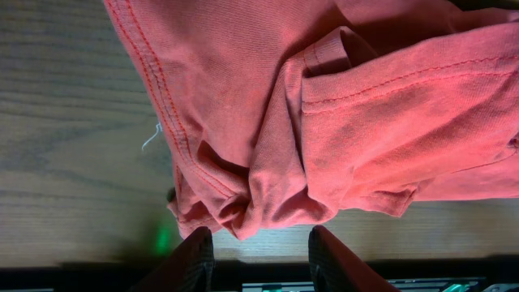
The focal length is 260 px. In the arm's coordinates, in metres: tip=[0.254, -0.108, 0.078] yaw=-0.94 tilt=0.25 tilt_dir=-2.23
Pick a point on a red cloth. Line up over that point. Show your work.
Red cloth: pixel (336, 104)
Spot straight below the gripper: (251, 122)
Gap right in the picture ≈ 0.045 m
Gap up in the picture ≈ 0.016 m
Picture right, in the arm's axes = (cos(yaw), sin(yaw)) = (cos(-0.94), sin(-0.94)) = (0.590, -0.808)
Picture up, in the arm's axes = (-sin(yaw), cos(yaw)) = (0.808, 0.590)
Move = gap right * picture right + gap up * picture up = 0.045 * (0.590, -0.808) + 0.016 * (0.808, 0.590) = (0.039, -0.027) m
Goal = tip + move = (0.254, -0.108) + (0.039, -0.027) = (0.293, -0.135) m
Length of the move = sqrt(0.039^2 + (-0.027)^2) = 0.047 m
Already lined up (within 0.02 m)? 0.047 >= 0.02, so no
